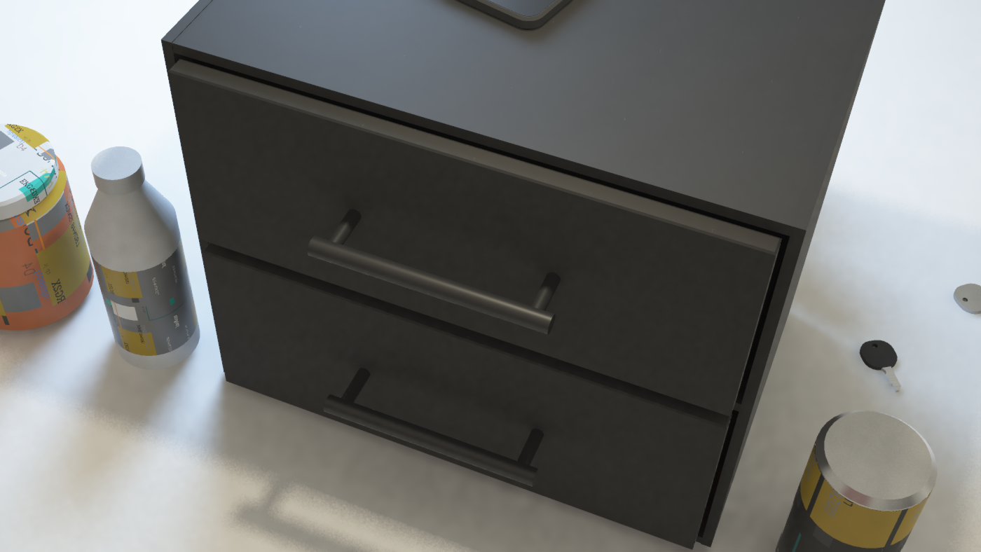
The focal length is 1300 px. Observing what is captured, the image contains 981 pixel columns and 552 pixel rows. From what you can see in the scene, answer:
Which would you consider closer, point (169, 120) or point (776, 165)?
point (776, 165)

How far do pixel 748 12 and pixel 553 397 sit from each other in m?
0.240

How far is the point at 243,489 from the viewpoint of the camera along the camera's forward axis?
0.820 meters

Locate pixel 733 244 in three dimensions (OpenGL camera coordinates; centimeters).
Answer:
(11.3, 1.5, -60.5)

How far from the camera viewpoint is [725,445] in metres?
0.848

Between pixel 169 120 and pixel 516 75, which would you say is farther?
pixel 169 120

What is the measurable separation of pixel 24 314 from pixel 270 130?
1.008 feet

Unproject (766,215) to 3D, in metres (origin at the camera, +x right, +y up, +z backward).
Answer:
(0.129, 0.028, -0.604)

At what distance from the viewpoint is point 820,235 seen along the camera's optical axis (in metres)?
0.992

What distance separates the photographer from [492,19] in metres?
0.700

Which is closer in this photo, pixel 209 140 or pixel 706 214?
pixel 209 140

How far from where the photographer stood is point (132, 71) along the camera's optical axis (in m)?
1.098

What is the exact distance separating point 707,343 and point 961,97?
57.0 cm

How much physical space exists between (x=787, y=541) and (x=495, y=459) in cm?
18.0

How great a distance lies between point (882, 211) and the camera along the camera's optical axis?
1.012 m

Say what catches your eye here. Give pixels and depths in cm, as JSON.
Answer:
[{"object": "key", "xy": [881, 359], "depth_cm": 90.6}]

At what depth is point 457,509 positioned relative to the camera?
0.815 meters

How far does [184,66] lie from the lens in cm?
67.7
